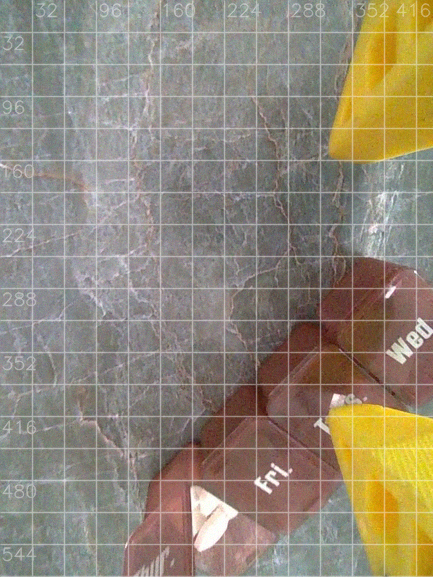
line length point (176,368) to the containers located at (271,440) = 3.7 centimeters
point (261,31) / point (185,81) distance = 2.5 centimeters
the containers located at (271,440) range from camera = 10.2 centimeters
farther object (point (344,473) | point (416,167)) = point (416,167)
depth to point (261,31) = 9.6 centimeters
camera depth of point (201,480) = 10.4 centimeters
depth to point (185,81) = 9.7 centimeters
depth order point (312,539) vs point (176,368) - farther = point (312,539)
